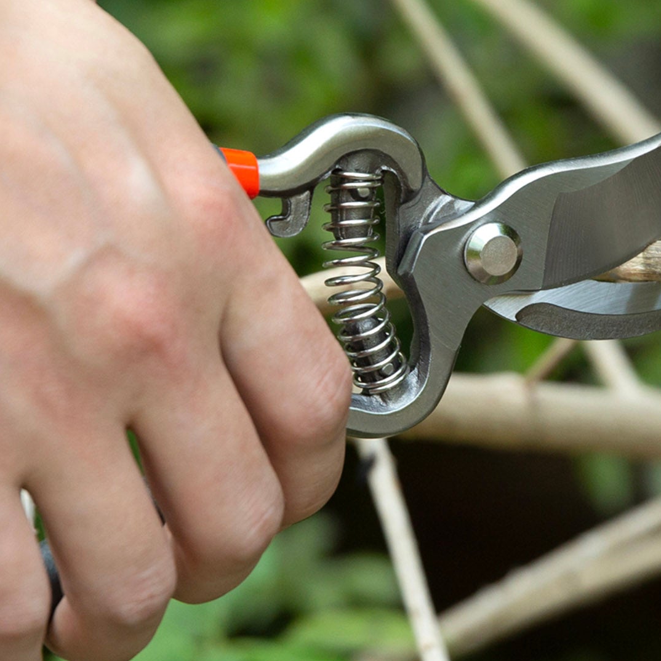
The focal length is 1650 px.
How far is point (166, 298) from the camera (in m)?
0.303
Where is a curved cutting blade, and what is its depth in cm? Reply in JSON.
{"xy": [620, 302], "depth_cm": 37.9}
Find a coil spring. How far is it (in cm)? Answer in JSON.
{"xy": [362, 283], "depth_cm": 35.2}
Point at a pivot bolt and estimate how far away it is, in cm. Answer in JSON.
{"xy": [493, 253], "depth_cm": 36.0}
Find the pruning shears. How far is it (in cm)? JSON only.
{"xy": [484, 248], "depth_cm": 35.9}
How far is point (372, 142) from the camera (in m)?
0.346
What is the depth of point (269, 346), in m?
0.318
